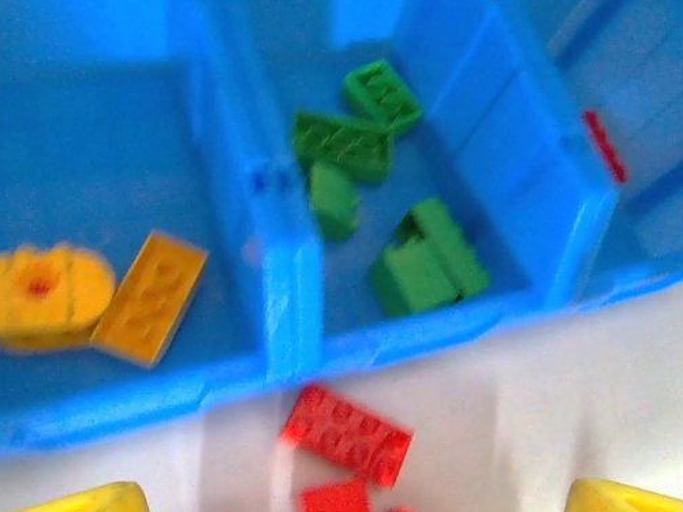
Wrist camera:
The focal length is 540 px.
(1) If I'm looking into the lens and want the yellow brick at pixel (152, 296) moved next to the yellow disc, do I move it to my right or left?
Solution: right
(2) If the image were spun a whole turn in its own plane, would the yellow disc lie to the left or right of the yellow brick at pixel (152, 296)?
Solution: left
